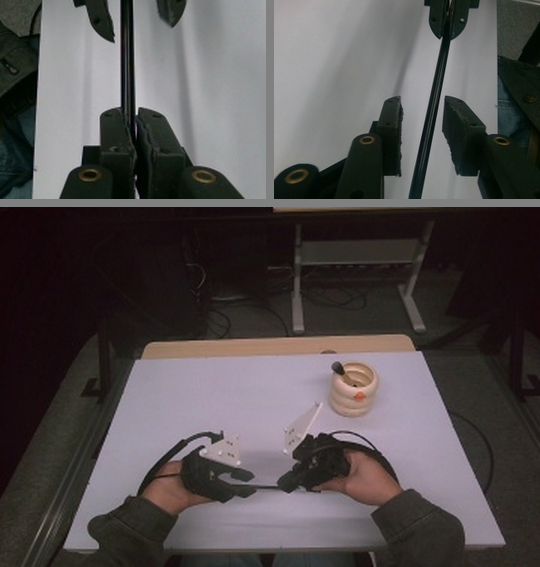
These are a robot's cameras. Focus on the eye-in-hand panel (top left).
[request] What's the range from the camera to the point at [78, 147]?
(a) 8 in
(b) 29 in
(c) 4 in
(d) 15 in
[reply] (a)
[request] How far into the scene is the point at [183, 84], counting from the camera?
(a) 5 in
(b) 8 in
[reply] (b)
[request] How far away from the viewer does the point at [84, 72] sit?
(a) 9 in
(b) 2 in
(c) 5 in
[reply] (a)
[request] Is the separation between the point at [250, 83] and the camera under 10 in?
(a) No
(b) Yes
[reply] (b)
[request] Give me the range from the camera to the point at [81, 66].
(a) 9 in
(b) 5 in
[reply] (a)
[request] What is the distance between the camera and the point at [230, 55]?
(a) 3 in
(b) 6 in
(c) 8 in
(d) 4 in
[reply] (c)
